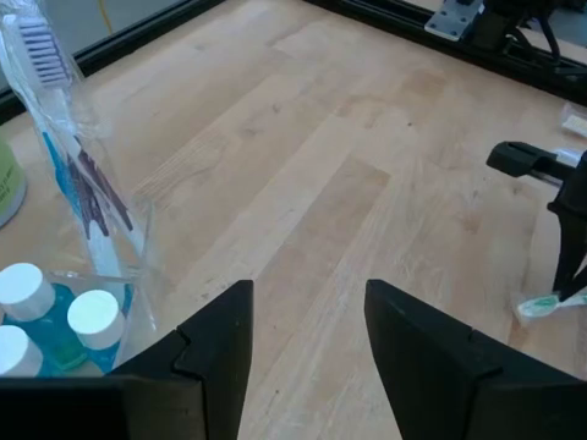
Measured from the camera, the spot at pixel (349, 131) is 438 millimetres away.
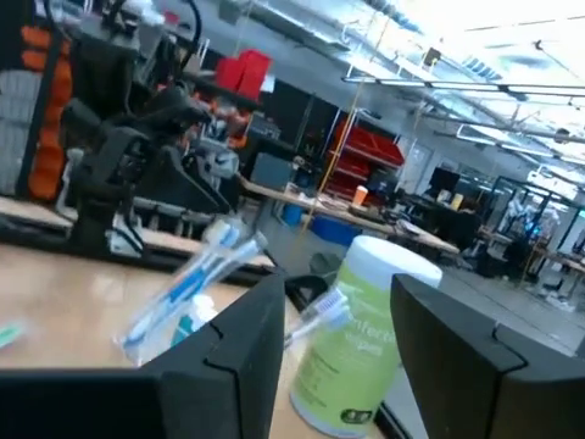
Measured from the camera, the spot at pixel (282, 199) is 2345 millimetres away.
